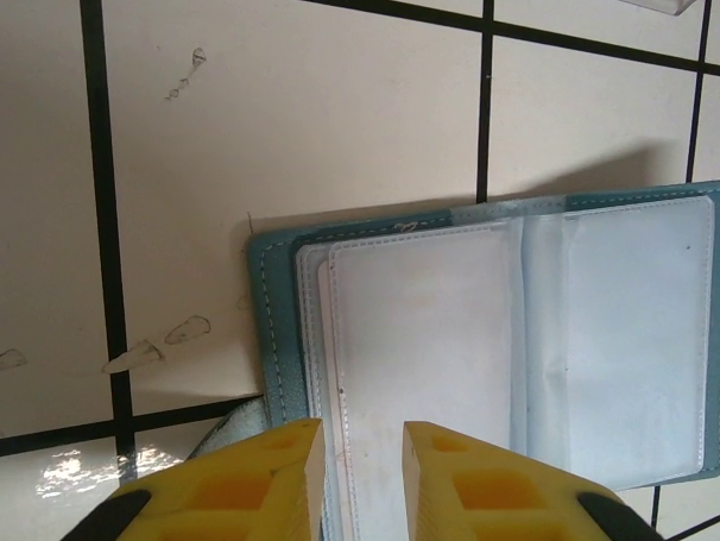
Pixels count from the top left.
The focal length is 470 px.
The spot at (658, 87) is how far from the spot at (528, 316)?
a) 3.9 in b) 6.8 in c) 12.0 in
a
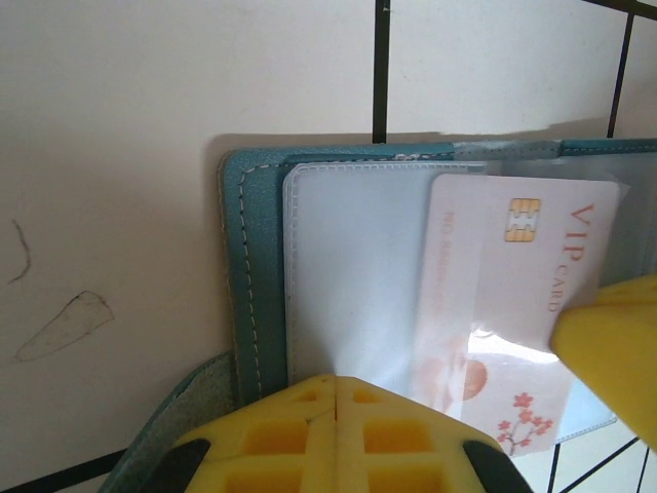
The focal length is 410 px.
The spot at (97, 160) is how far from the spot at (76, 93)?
0.4 in
